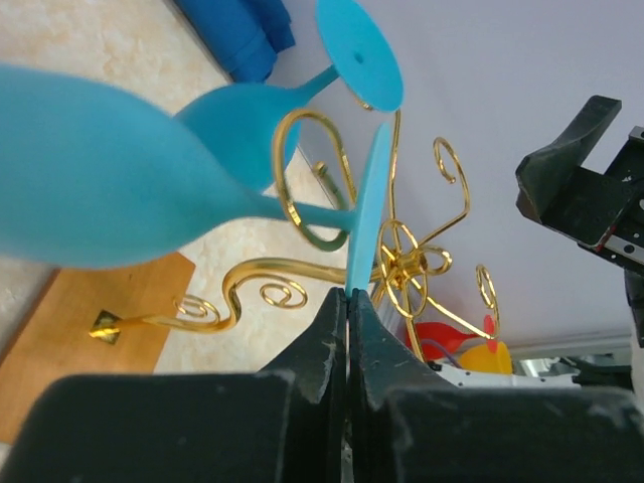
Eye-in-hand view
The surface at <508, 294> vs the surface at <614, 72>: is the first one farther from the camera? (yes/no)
yes
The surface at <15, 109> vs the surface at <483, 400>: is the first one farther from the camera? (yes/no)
yes
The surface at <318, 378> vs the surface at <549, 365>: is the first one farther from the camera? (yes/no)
no
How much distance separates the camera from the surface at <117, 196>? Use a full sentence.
From where the picture was taken, the surface at <117, 196> is about 0.155 m away.
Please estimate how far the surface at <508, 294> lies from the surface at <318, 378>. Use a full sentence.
The 3D distance between the surface at <508, 294> and the surface at <318, 378> comes to 0.888 m.
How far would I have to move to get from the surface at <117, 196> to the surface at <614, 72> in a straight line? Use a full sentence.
As the crow flies, the surface at <117, 196> to the surface at <614, 72> is 0.680 m.
